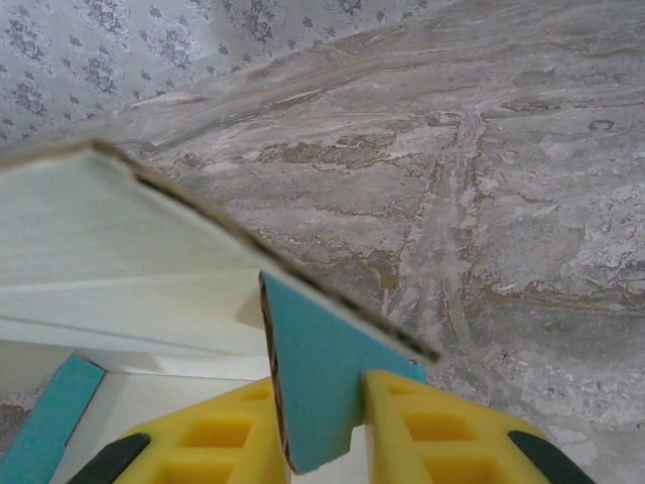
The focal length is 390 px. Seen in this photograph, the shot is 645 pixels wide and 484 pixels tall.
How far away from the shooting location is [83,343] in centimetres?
19.0

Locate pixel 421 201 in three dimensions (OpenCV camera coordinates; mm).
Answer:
(65, -27, 261)

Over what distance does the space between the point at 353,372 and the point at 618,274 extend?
177 millimetres

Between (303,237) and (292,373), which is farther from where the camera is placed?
(303,237)

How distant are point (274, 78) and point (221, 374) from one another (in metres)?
0.351

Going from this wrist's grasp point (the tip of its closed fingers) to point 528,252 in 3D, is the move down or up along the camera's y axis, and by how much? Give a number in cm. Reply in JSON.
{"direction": "up", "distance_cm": 3.0}

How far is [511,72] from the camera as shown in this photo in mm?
326

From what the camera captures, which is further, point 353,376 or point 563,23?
point 563,23

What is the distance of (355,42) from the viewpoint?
44.6 cm

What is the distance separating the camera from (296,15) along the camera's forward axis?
482 mm

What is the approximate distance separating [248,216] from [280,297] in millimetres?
243

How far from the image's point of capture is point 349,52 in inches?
17.15

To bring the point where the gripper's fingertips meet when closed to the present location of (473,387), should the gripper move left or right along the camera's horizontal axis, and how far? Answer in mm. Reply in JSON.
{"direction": "right", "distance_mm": 67}

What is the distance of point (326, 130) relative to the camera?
1.140 ft

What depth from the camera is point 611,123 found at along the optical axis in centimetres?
25.7

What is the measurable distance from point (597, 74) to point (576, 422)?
0.861 feet

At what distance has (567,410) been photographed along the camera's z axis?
16.2cm

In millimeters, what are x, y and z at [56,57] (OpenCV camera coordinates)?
(-350, -242, 511)

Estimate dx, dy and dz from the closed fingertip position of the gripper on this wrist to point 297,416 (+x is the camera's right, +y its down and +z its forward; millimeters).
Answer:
(-6, -5, -24)

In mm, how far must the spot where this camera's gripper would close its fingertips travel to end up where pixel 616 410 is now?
138

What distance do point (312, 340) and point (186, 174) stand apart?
0.329m

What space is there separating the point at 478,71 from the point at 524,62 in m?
0.037

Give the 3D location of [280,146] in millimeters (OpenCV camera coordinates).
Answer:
(-38, -85, 351)

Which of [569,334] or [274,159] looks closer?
[569,334]

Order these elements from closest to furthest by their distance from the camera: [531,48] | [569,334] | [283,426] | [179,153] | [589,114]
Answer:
[283,426] → [569,334] → [589,114] → [531,48] → [179,153]

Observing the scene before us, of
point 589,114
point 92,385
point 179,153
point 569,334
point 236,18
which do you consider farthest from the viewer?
point 236,18

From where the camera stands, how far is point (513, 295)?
0.201 meters
